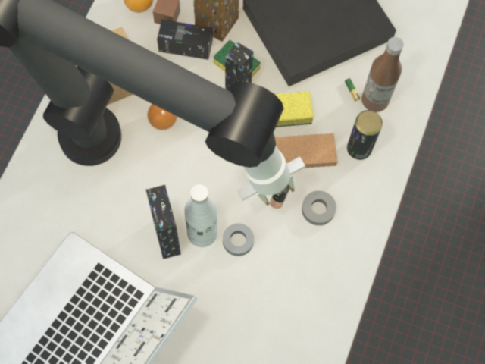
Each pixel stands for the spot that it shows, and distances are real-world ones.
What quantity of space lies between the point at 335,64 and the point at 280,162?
0.42 meters

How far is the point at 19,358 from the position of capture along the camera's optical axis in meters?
1.60

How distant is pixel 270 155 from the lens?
4.792 ft

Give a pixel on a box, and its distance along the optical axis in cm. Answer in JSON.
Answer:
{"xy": [309, 149], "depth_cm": 175.3}

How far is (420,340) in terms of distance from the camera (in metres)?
2.35

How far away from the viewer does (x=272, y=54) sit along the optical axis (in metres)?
1.83

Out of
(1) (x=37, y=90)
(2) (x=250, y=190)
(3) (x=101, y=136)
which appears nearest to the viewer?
(2) (x=250, y=190)

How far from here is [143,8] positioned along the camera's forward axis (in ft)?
6.08

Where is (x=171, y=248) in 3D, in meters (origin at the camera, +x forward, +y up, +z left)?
(1.634, -0.126, 0.135)

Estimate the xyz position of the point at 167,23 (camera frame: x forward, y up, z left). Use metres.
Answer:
(1.815, 0.335, 0.158)

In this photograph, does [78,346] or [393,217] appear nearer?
[78,346]

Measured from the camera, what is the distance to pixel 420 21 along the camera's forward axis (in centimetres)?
189.2

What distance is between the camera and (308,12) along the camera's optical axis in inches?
72.68

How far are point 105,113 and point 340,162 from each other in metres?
0.49

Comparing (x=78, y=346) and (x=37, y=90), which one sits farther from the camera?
(x=37, y=90)

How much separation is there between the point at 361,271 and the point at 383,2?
621 mm

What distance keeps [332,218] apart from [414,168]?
0.89 meters

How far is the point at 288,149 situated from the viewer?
175.2 centimetres
